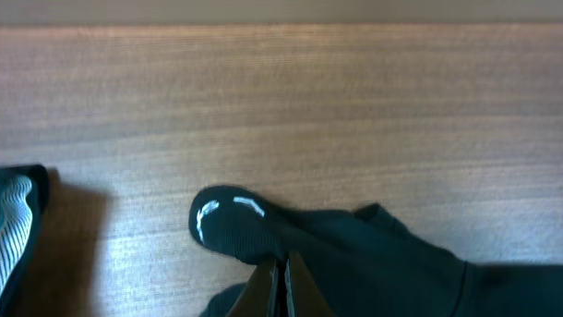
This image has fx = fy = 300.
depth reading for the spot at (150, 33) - 0.25 meters
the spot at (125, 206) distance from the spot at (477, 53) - 0.31 meters
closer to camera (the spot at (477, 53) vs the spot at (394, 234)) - the spot at (394, 234)
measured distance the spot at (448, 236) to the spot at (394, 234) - 0.04 meters
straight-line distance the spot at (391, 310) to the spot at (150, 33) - 0.28 meters
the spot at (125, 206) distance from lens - 0.21 meters
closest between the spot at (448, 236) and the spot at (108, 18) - the spot at (448, 236)
